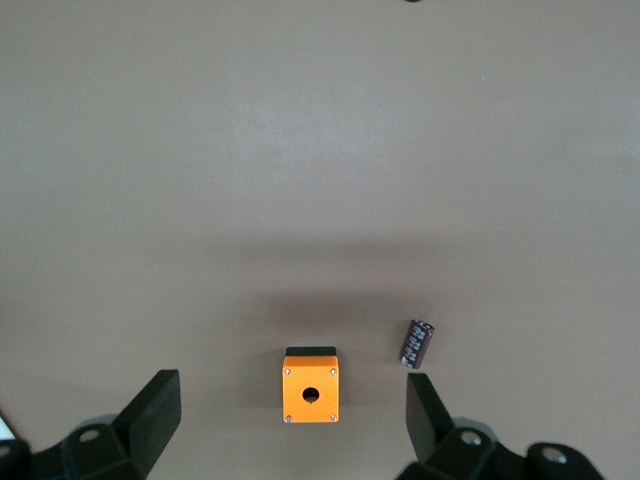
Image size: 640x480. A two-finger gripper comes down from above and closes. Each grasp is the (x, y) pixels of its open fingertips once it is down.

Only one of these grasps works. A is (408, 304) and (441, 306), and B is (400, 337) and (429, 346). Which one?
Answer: B

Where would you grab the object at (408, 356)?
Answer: [[400, 337], [431, 343]]

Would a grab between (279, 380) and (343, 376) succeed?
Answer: Yes

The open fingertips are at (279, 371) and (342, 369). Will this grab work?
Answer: Yes

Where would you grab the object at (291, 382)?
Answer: [[278, 383], [344, 382]]

